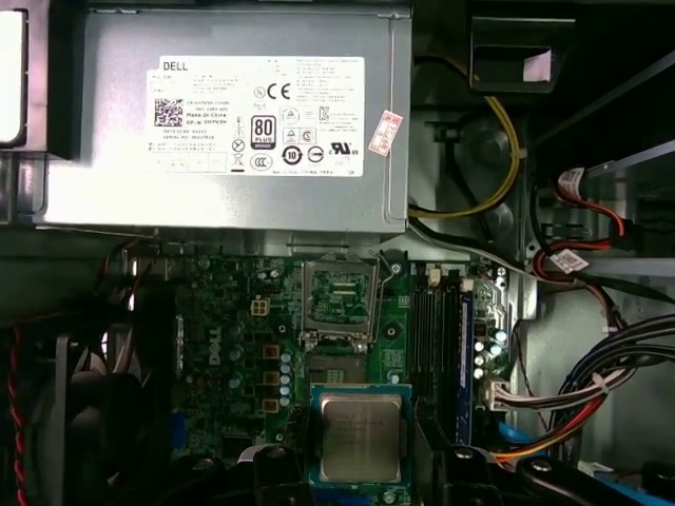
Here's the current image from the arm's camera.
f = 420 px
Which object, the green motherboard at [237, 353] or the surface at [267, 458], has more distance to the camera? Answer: the green motherboard at [237, 353]
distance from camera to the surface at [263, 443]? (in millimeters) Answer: ~286 millimeters
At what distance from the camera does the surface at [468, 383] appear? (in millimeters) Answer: ~257 millimeters
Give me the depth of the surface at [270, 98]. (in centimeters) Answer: ~14.7 centimeters
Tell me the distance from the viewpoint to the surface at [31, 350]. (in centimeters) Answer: ~14.9 centimeters
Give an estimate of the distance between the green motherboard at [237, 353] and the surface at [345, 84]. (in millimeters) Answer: ~201 millimeters
